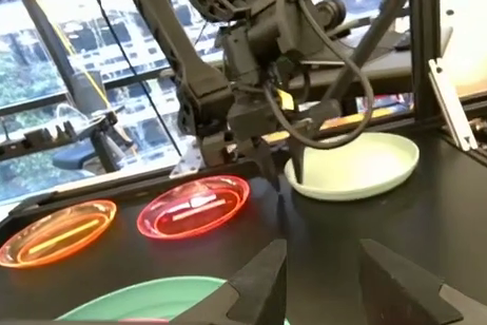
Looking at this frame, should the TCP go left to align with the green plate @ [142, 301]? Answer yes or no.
yes

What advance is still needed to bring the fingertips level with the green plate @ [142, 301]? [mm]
136 mm

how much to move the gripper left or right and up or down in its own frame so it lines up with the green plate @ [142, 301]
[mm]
left: 132 mm, then down: 124 mm

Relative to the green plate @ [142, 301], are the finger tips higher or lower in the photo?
higher

